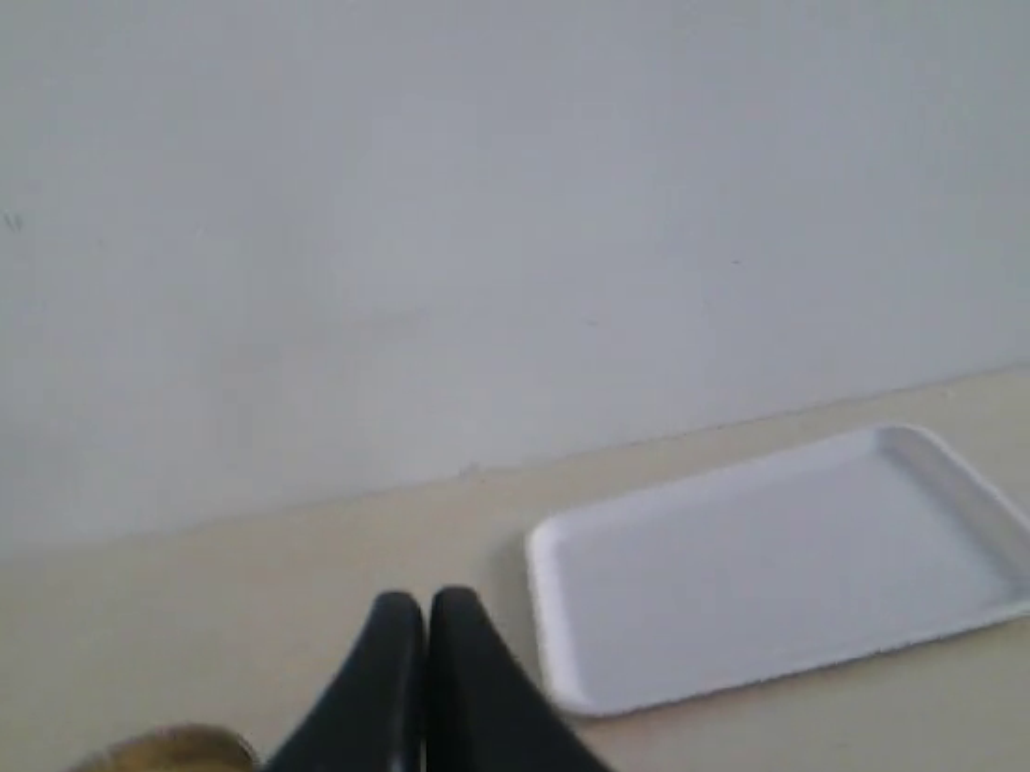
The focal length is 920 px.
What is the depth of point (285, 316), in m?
0.72
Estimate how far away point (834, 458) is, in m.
0.61
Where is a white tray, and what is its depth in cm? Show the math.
Pixel: (862, 543)
Endpoints: (537, 622), (1013, 506)
Apparent span = sqrt((1013 - 537)^2 + (622 - 506)^2) = 490 px
Actual span ≈ 26.7 cm
Depth = focal length * actual span / apparent span = 920 * 26.7 / 490 = 50.1 cm
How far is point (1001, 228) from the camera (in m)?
0.59
